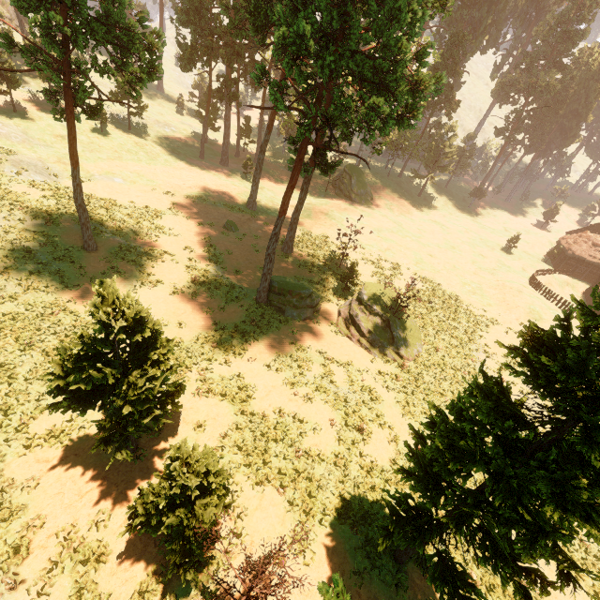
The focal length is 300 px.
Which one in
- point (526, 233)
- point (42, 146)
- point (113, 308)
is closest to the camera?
point (113, 308)

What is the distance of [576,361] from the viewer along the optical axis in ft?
19.9

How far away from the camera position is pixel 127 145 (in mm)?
38969

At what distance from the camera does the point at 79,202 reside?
20891 millimetres

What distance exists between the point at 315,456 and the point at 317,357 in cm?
772

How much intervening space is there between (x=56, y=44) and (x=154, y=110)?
4942 cm

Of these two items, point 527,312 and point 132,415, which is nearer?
point 132,415

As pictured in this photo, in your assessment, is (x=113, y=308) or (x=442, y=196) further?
(x=442, y=196)

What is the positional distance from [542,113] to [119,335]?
3402 inches

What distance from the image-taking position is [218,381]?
1814 centimetres

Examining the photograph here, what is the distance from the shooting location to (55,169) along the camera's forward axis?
29672mm

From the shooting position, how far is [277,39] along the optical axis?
12711 millimetres

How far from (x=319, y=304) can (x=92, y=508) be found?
65.5 feet

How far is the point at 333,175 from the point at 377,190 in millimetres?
9172

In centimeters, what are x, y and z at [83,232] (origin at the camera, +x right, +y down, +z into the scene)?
(-1605, -498, 2228)

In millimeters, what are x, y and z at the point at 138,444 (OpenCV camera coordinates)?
(-7585, 6793, 14070)

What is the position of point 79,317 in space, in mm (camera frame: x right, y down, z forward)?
(-13753, 1080, 18688)

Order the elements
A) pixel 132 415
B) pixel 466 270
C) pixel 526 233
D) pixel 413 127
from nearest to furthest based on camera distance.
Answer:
pixel 132 415
pixel 413 127
pixel 466 270
pixel 526 233

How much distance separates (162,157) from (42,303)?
97.7ft

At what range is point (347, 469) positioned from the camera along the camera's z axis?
52.0 ft

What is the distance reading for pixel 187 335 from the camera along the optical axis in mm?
20703

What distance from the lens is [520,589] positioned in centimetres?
810
